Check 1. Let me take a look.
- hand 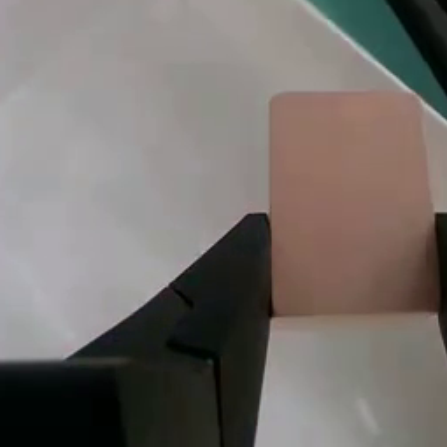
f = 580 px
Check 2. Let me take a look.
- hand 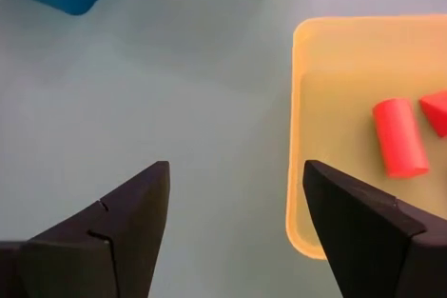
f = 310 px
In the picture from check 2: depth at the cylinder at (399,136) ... 250 millimeters
